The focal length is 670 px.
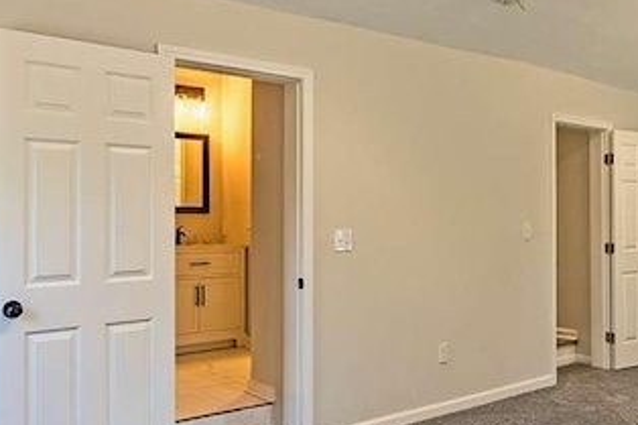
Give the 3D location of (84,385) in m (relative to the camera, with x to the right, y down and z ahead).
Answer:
(-1.02, 0.76, 2.94)

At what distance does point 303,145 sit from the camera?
376cm

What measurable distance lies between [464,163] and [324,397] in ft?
6.03

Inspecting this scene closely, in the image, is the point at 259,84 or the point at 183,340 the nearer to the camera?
the point at 259,84

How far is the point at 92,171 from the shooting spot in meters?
2.99

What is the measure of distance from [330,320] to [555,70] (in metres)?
2.76

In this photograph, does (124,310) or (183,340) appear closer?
(124,310)

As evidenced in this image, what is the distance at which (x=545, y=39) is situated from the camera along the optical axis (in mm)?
4627

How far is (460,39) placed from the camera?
14.4 ft

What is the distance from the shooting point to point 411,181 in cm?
422

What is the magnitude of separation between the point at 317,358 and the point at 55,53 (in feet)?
6.66

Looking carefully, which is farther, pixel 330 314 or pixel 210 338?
pixel 210 338

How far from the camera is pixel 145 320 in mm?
3123

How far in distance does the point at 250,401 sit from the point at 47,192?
183cm

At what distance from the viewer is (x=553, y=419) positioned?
13.6 feet

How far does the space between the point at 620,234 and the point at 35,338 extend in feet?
15.2

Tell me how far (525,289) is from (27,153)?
3476 millimetres

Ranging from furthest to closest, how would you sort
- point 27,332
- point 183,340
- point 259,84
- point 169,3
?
1. point 183,340
2. point 259,84
3. point 169,3
4. point 27,332

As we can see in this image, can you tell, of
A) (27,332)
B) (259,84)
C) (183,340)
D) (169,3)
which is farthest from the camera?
(183,340)

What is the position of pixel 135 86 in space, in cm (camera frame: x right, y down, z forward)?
(-82, -56, 311)

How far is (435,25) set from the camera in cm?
415

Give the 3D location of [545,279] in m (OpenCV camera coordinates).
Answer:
(1.73, 0.51, 4.99)

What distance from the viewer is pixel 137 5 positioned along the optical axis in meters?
3.25
